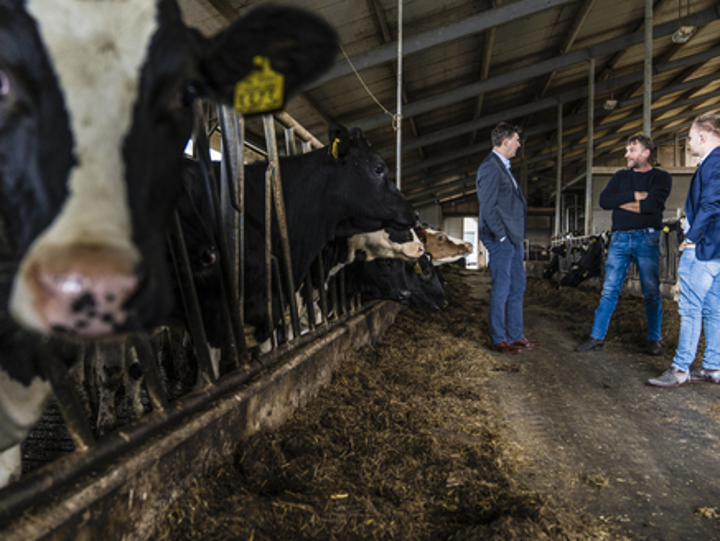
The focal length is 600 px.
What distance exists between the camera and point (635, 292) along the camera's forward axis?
8.91 meters

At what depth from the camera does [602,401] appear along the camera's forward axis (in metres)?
3.56

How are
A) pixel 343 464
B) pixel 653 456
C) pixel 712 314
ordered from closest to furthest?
1. pixel 343 464
2. pixel 653 456
3. pixel 712 314

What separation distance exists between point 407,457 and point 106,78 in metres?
1.66

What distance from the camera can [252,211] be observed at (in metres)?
3.56

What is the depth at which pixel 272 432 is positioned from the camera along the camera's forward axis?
240 cm

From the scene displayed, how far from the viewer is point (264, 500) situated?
1.72 meters

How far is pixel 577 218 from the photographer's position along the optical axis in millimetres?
24272

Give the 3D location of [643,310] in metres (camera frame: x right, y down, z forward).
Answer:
(3.14, 0.45, 6.58)

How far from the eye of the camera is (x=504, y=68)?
13.2 m

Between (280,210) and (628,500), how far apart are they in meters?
2.24

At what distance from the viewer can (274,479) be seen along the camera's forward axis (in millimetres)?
1944

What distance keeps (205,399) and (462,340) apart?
372 centimetres

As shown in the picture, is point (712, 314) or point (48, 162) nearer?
point (48, 162)

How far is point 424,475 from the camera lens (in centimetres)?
213

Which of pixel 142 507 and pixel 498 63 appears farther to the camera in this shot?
pixel 498 63

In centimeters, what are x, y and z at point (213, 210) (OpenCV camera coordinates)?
(-63, -26, 257)

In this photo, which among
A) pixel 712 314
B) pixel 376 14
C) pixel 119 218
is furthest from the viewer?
pixel 376 14

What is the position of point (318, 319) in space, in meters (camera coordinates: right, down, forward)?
(-0.34, 0.41, 5.00)

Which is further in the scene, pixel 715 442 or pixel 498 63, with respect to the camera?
pixel 498 63

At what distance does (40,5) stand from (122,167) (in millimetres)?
418

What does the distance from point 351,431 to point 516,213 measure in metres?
3.09

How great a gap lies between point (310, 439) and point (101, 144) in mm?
1456
